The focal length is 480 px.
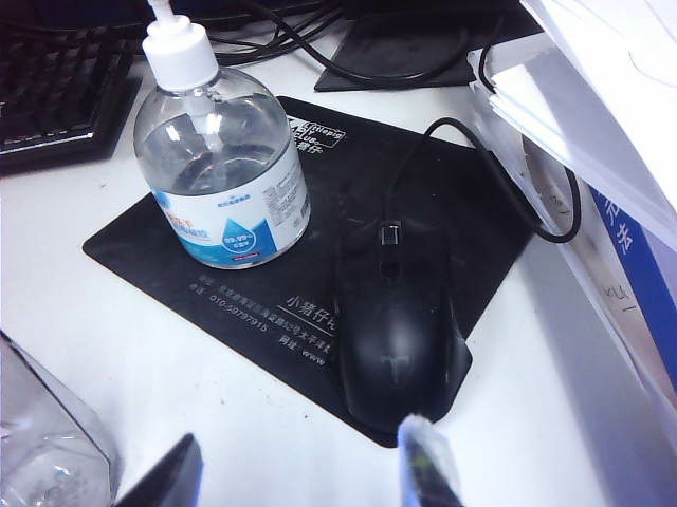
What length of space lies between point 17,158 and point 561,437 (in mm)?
417

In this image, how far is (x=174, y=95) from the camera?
0.236m

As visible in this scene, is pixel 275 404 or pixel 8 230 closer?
pixel 275 404

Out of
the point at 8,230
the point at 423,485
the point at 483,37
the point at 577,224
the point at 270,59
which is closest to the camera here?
the point at 423,485

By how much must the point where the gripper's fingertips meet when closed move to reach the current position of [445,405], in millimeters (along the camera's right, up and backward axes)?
(54, -30, -117)

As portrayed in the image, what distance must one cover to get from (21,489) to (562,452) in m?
0.245

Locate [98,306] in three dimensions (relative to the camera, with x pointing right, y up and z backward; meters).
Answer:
(-0.149, -0.033, -0.292)

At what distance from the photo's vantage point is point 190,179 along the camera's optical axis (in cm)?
24.5

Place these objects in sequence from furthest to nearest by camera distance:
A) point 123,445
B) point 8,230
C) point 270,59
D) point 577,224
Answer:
point 270,59 → point 8,230 → point 577,224 → point 123,445

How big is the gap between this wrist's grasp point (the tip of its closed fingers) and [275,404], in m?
0.147

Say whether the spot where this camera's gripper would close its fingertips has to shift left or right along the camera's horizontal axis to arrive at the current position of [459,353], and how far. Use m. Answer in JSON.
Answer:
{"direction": "right", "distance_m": 0.061}

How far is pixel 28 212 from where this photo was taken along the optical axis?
36.2cm

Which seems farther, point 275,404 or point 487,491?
point 275,404

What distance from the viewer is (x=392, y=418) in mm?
210

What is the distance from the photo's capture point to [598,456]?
0.663 ft

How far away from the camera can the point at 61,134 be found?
1.206ft

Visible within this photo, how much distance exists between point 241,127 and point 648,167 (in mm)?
177

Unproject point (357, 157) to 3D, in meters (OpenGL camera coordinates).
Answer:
(0.009, 0.070, -0.356)

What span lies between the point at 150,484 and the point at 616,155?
7.45 inches

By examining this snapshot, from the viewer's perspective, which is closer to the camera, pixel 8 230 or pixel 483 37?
pixel 8 230

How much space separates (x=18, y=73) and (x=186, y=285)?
0.276m

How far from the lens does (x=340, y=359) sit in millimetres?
228

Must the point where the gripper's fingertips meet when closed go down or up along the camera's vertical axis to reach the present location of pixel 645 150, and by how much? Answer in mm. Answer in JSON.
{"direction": "up", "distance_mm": 70}

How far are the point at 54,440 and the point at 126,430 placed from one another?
0.121ft

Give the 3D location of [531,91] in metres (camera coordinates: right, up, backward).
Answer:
(0.084, 0.072, -0.218)

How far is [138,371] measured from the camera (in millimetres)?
259

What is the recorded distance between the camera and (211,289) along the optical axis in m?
0.287
